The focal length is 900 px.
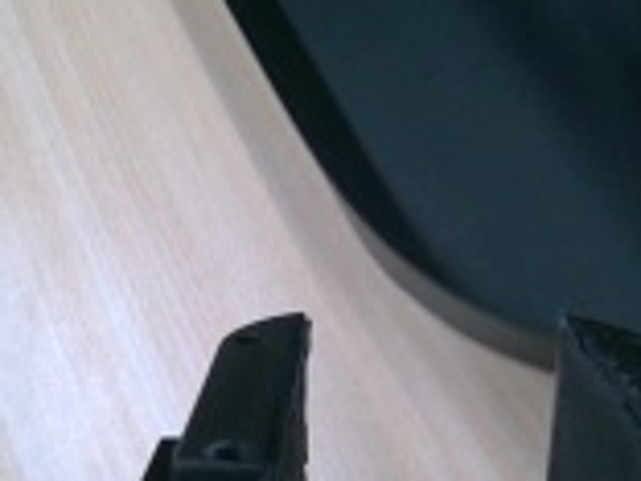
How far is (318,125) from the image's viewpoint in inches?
8.42

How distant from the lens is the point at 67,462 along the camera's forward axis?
0.198 meters

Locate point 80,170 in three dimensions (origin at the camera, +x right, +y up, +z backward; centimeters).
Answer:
(-5.9, 1.7, -22.5)

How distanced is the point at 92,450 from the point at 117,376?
1.7 centimetres

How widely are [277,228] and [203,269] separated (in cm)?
2.0

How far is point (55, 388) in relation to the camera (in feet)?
0.673

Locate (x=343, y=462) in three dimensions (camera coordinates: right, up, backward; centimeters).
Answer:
(0.5, -4.7, -18.6)

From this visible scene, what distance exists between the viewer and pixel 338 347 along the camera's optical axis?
195 millimetres

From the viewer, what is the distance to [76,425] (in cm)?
20.1

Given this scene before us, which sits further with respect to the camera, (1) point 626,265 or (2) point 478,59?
(2) point 478,59

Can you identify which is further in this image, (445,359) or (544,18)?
(544,18)

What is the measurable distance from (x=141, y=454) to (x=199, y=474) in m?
0.131

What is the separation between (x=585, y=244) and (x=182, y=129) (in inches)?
3.94

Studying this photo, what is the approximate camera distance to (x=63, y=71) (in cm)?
23.7

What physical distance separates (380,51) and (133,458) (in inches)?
4.34

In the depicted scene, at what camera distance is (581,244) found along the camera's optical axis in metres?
0.190

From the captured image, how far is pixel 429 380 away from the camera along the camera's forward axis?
18.9cm

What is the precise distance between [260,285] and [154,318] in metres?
0.026

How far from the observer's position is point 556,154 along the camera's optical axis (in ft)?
0.650

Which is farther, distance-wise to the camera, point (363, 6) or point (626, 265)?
point (363, 6)

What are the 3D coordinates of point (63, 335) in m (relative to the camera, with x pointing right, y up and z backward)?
(-0.060, -0.022, -0.209)
